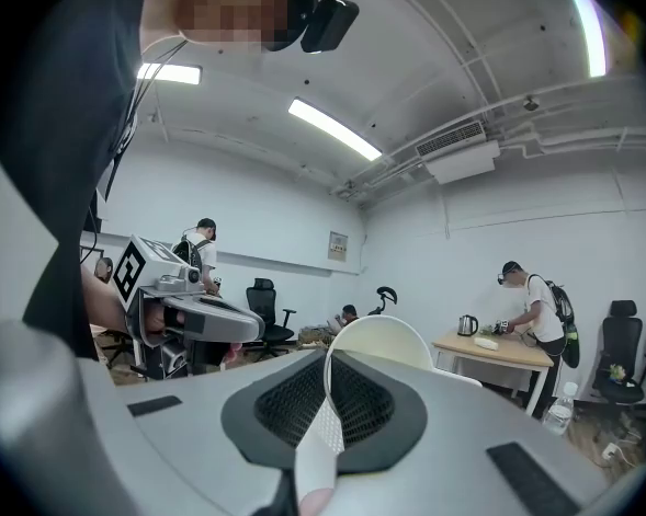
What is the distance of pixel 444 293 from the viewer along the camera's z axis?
2.093 m

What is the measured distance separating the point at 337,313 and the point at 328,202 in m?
2.355

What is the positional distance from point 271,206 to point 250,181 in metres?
0.562

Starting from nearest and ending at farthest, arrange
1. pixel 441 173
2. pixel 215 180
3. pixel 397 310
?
pixel 441 173, pixel 215 180, pixel 397 310

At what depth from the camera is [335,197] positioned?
11.401 ft

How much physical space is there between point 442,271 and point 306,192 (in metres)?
2.770

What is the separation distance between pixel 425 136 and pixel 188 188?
332.1cm

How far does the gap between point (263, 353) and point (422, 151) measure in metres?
3.541

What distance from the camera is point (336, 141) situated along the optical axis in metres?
2.343

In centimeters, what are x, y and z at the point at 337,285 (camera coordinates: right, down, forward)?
(29.5, 57.2, 340.4)

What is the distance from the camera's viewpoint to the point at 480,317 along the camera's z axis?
5.186 feet

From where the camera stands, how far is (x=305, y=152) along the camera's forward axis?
2590 mm

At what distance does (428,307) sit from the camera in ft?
7.444

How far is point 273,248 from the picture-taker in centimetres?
272.9

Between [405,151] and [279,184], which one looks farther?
[279,184]

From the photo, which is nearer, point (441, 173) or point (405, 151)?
point (441, 173)

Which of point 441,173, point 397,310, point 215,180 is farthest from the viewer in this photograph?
point 397,310

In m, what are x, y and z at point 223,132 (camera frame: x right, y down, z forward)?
(-1.463, -1.854, 1.919)

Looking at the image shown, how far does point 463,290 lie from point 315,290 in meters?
2.484

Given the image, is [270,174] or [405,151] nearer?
[405,151]

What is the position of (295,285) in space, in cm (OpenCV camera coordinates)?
(-49.8, 49.3, 294.9)

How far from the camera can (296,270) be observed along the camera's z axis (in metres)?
2.986

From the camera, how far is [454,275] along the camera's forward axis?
2.019 metres
